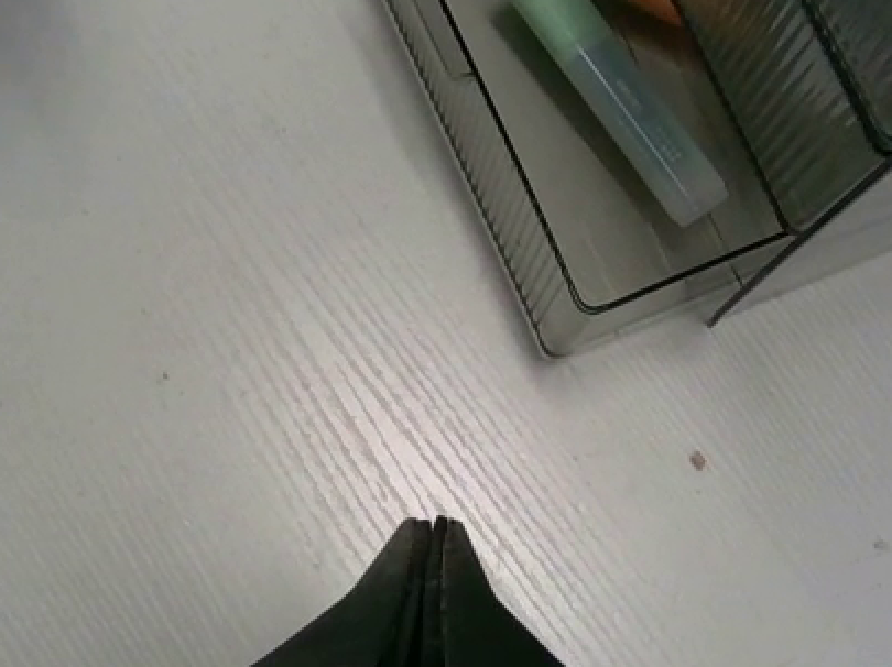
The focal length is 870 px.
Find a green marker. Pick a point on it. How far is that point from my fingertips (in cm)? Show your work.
Where the fingertips would meet: at (433, 543), depth ≈ 14.9 cm
Green marker: at (681, 179), depth ≈ 30.8 cm
Forward = object depth - fingertip depth = 30.8 - 14.9 = 15.9 cm
Right of the fingertips ≈ 8.2 cm
Down from the fingertips ≈ -11.2 cm
Straight-line distance = √(forward² + right² + down²) = √(15.9² + 8.2² + (-11.2)²) = 21.1 cm
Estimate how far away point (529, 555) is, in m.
0.293
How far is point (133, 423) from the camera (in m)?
0.286
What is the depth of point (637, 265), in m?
0.320
